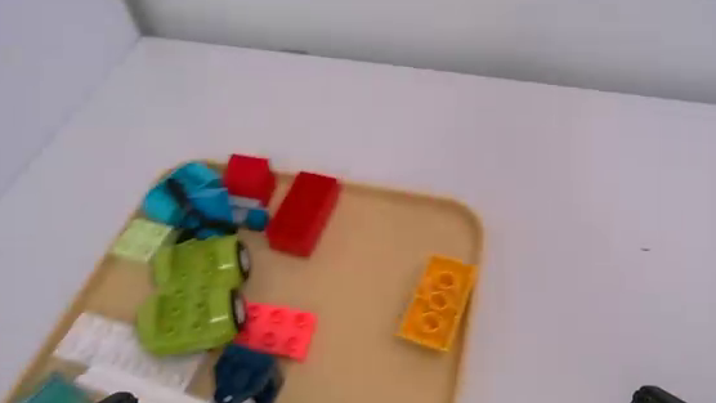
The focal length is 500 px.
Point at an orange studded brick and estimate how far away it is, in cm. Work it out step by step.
Pixel: (437, 303)
Edges: (413, 293), (465, 312)
Apparent size = √((465 − 413)² + (312 − 293)²) = 55 px
Actual size ≈ 3.5 cm
Depth = focal length × actual size ÷ apparent size = 500 × 3.5 ÷ 55 = 31.8 cm
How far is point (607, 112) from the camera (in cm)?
45.6
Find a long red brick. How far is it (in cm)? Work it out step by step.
Pixel: (304, 213)
Edges: (283, 252), (322, 174)
Apparent size = √((322 − 283)² + (252 − 174)²) = 87 px
Actual size ≈ 6.8 cm
Depth = focal length × actual size ÷ apparent size = 500 × 6.8 ÷ 87 = 39.1 cm
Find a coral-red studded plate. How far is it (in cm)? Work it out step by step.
Pixel: (278, 328)
Edges: (245, 321), (311, 338)
Apparent size = √((311 − 245)² + (338 − 321)²) = 68 px
Actual size ≈ 4.5 cm
Depth = focal length × actual size ÷ apparent size = 500 × 4.5 ÷ 68 = 33.1 cm
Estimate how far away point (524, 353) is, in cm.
32.2
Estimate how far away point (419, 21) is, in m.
0.49
